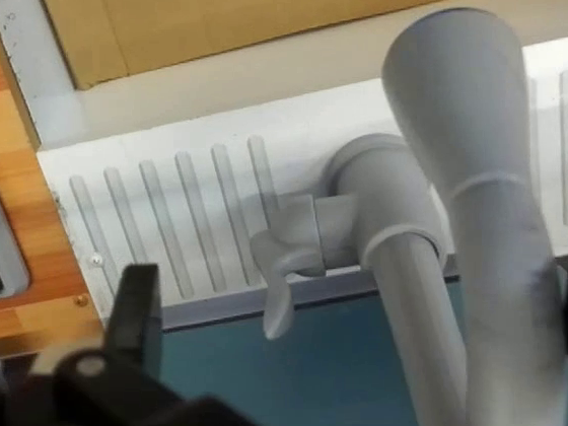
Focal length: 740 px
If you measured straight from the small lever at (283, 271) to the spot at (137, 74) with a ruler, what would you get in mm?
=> Around 189mm.
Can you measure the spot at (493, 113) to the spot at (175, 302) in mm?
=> Around 258mm.
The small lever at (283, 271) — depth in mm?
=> Around 317mm.
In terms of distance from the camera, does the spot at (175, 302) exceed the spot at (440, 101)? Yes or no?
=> Yes.
